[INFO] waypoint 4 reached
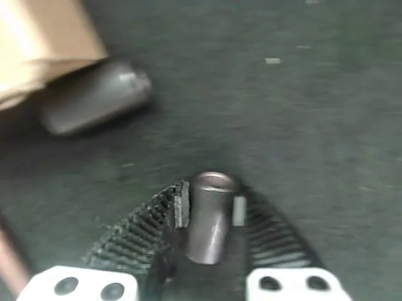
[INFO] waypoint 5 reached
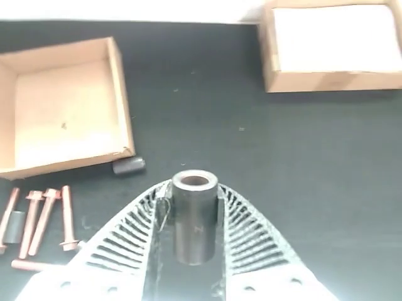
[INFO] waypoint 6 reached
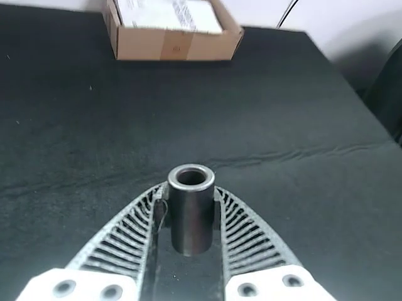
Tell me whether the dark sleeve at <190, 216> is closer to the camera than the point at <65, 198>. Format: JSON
{"answer": true}
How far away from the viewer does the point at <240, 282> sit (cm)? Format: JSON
{"answer_cm": 7.6}
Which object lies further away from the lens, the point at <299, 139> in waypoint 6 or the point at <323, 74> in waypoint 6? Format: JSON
{"answer": "point at <323, 74> in waypoint 6"}
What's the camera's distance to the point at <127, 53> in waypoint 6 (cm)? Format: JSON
{"answer_cm": 38.9}
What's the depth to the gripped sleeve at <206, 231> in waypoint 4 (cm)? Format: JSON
{"answer_cm": 12.6}
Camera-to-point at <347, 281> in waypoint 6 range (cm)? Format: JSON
{"answer_cm": 29.2}
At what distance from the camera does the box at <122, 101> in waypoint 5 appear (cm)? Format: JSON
{"answer_cm": 34.3}
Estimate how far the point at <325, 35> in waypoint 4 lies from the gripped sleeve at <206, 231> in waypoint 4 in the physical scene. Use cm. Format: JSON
{"answer_cm": 9.3}
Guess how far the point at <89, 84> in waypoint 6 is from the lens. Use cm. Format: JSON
{"answer_cm": 35.2}
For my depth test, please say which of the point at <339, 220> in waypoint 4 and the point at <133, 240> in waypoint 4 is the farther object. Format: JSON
{"answer": "point at <339, 220> in waypoint 4"}
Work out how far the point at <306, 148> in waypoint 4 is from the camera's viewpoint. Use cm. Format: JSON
{"answer_cm": 12.1}
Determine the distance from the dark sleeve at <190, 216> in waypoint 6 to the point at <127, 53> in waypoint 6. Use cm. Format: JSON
{"answer_cm": 33.0}
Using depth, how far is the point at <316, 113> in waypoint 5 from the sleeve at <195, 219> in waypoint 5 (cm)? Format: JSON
{"answer_cm": 30.4}
